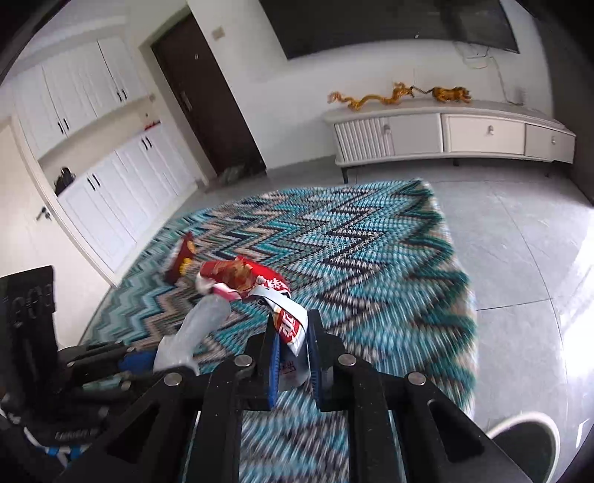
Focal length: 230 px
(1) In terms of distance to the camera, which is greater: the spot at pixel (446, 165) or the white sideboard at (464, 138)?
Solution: The spot at pixel (446, 165) sits farther back.
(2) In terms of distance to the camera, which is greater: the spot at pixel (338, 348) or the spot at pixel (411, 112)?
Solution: The spot at pixel (411, 112) sits farther back.
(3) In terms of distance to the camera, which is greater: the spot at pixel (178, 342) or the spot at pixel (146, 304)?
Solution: The spot at pixel (146, 304) sits farther back.
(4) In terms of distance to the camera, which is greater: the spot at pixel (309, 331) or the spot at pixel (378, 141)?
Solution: The spot at pixel (378, 141) sits farther back.
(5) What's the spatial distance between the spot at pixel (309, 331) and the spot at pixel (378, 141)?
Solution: Roughly 1226 millimetres.
